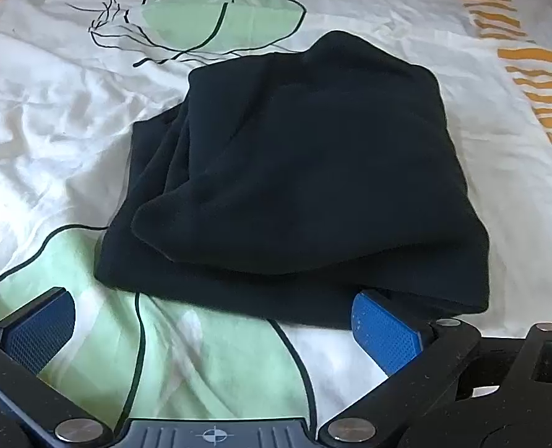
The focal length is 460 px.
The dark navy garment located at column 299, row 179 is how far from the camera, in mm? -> About 258 mm
